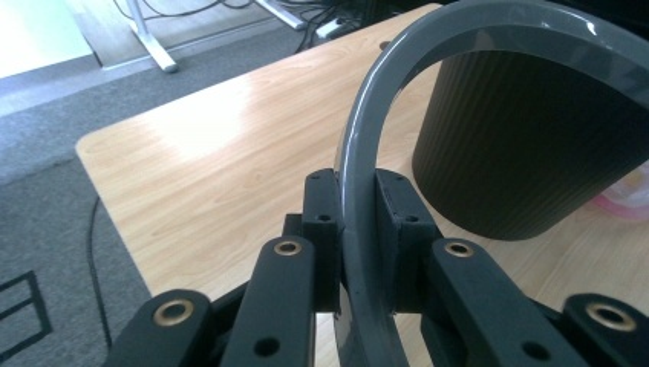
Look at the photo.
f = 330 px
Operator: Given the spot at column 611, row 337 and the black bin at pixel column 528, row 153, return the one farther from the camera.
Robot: It would be the black bin at pixel column 528, row 153.
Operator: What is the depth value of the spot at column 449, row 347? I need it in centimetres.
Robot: I'd estimate 6.5cm.
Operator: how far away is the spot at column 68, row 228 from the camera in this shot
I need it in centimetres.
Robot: About 104.6cm.
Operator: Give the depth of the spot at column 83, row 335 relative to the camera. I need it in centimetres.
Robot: 86.6cm from the camera.
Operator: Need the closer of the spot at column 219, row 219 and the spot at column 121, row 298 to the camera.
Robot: The spot at column 219, row 219 is nearer.
